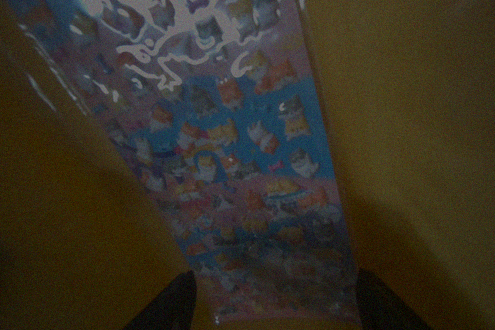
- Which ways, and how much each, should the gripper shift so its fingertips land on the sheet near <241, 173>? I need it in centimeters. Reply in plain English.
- 1.8 cm to the left, 4.0 cm up and 2.6 cm forward from the fingertips.
